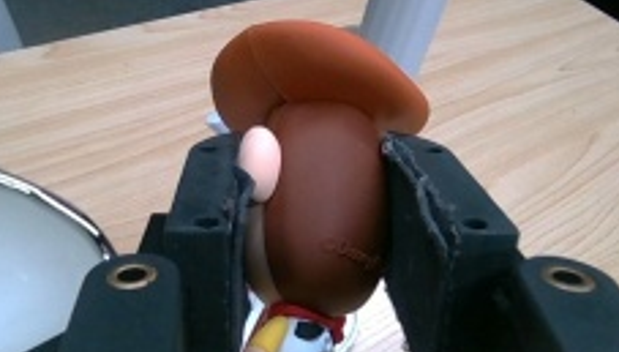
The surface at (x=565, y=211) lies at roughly 0.367 m from the camera.
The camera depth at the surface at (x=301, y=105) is 0.109 m.
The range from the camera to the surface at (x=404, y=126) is 0.118 m.
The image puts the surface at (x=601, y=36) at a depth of 0.528 m.
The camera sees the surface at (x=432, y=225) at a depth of 0.083 m.
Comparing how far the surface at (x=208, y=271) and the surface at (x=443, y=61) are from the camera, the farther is the surface at (x=443, y=61).
